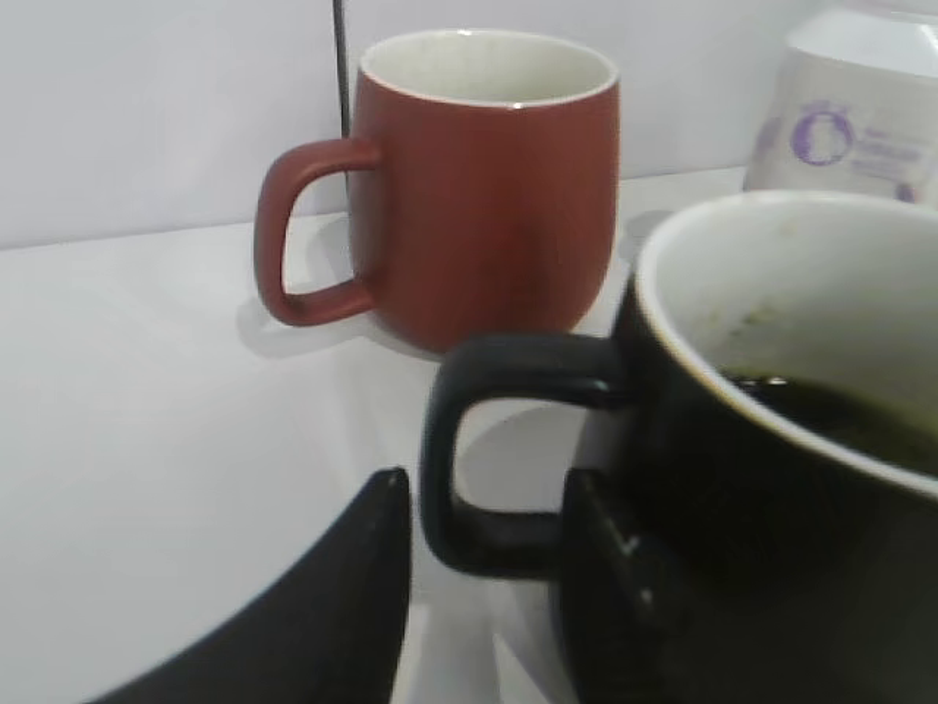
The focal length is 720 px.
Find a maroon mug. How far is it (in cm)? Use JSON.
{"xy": [471, 182], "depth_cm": 19.6}
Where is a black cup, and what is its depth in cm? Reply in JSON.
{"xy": [762, 484], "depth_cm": 9.0}
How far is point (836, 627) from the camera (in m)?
0.092
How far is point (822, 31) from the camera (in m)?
0.208
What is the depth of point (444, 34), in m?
0.244
